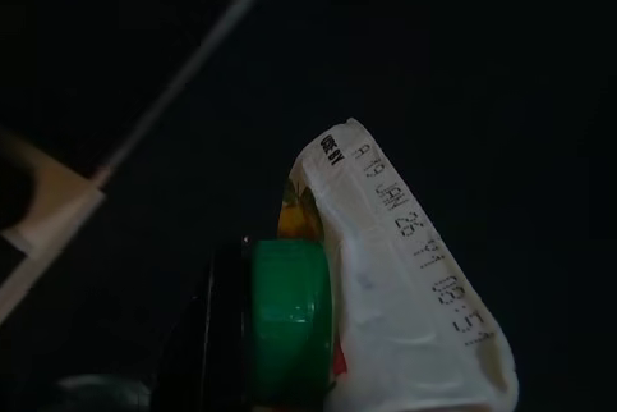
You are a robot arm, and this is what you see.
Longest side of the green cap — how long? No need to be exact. Around 26 millimetres.
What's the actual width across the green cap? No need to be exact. Around 13 millimetres.
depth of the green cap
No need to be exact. Around 79 millimetres.
